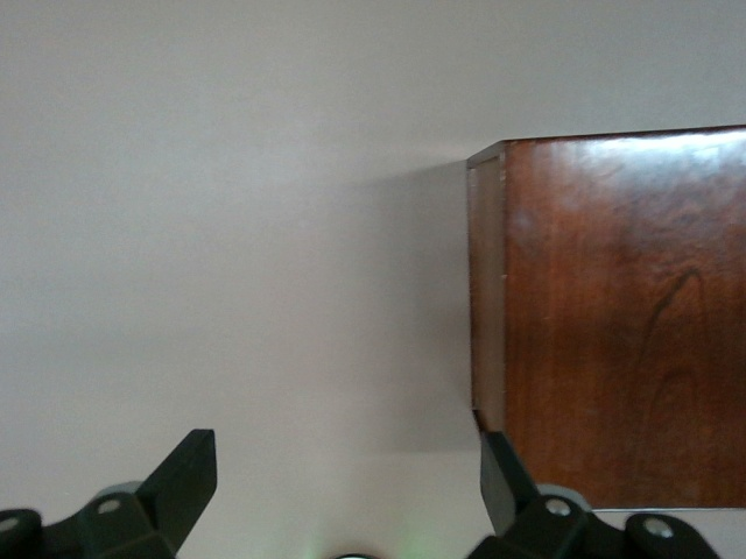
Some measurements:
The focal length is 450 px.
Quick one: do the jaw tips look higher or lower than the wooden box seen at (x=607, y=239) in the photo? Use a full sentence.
The jaw tips are lower in the photo.

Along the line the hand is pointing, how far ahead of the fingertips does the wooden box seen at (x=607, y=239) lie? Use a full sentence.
The fingertips would come level with the wooden box seen at (x=607, y=239) after a forward move of 22.0 centimeters.

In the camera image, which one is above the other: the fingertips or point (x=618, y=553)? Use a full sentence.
In the camera image, the fingertips are above point (x=618, y=553).

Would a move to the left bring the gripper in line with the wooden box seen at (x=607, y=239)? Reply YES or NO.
NO

